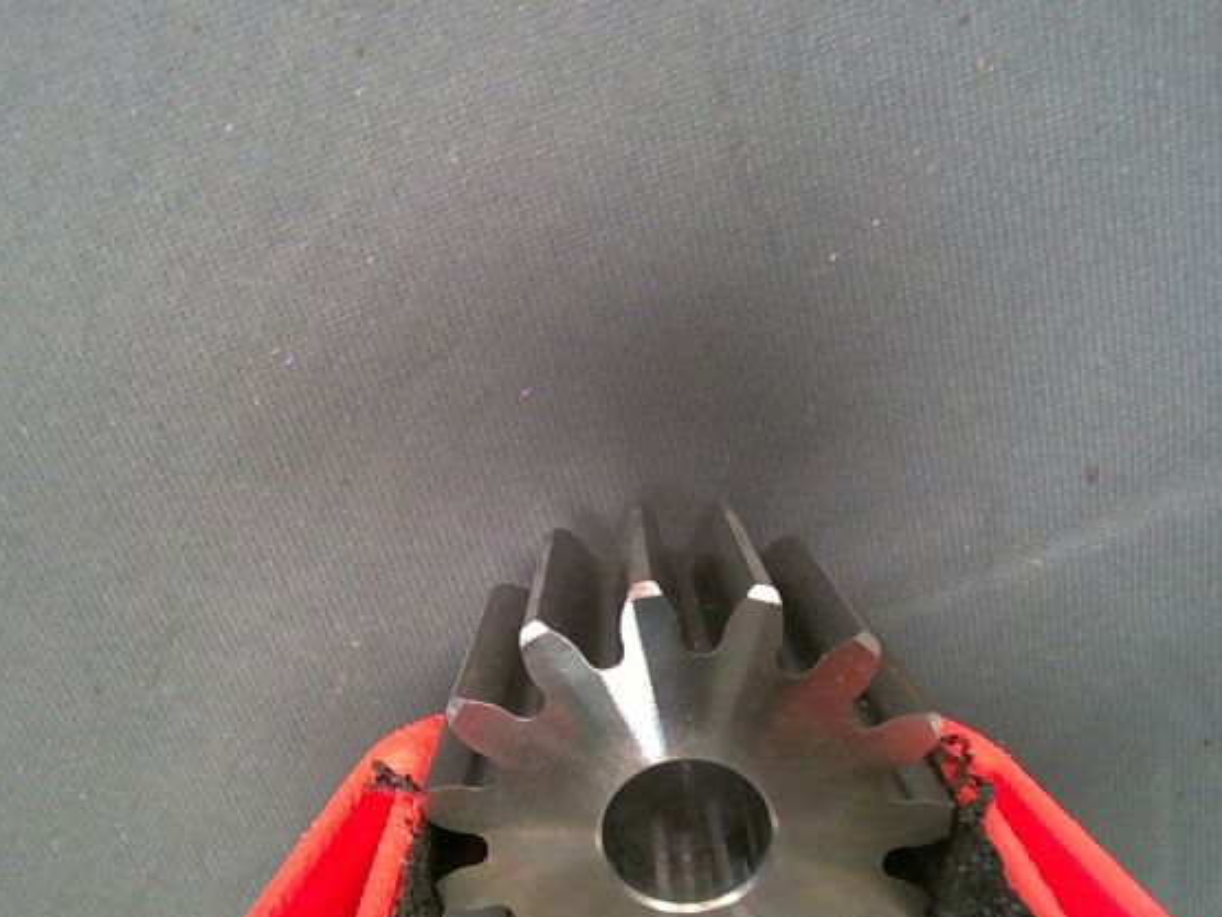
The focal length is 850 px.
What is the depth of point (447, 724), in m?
0.082
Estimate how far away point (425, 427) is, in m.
0.109
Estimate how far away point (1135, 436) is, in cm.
11.4
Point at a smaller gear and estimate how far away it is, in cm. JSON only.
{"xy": [697, 827], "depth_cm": 8.1}
